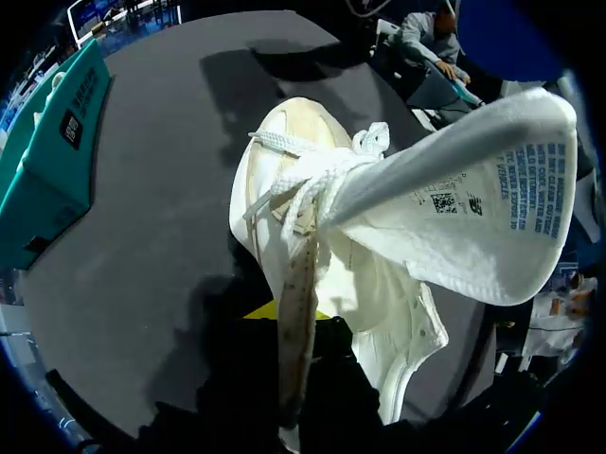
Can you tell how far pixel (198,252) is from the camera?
7.4 inches.

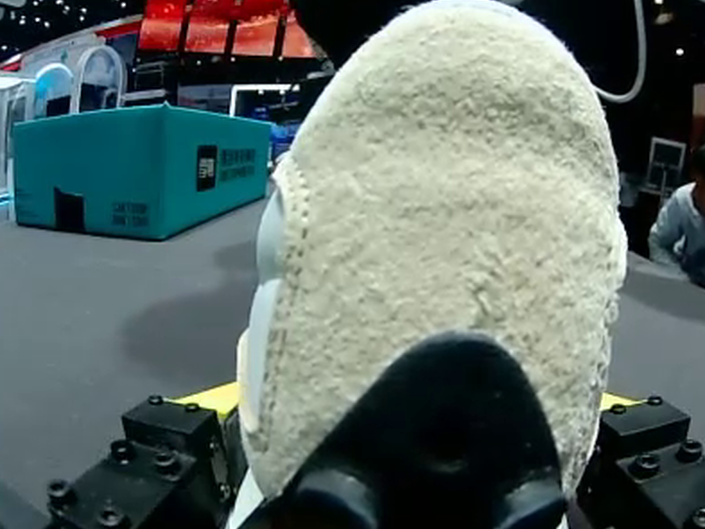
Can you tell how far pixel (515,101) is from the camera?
2.0 inches.

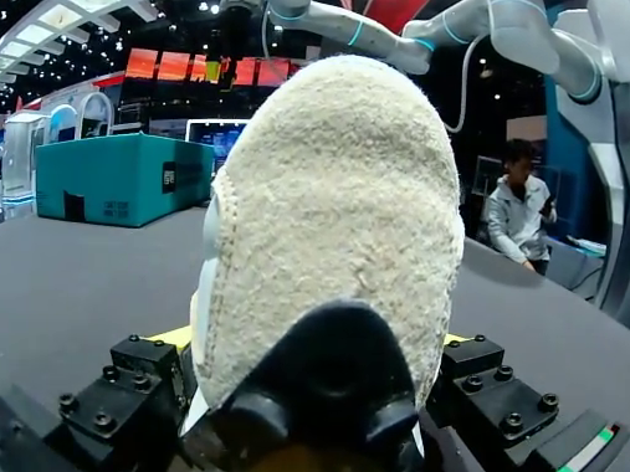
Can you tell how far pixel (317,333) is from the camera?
1.9 inches.

